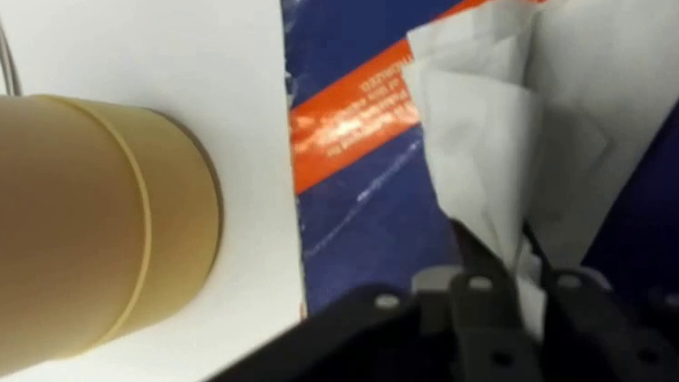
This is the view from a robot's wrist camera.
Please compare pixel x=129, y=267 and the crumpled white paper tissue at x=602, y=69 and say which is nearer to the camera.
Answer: the crumpled white paper tissue at x=602, y=69
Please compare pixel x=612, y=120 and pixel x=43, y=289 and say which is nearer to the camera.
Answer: pixel x=612, y=120
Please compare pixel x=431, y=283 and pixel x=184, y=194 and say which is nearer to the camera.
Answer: pixel x=431, y=283
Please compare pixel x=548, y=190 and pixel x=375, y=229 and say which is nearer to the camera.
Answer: pixel x=548, y=190
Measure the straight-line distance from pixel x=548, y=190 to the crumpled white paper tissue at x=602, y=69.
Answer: 3.3cm
